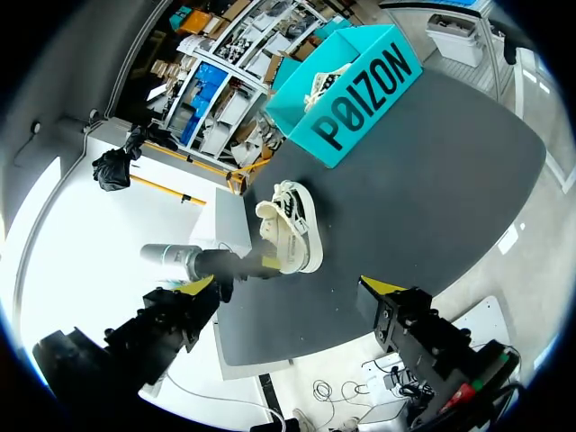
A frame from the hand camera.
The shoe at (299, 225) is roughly 13 centimetres across.
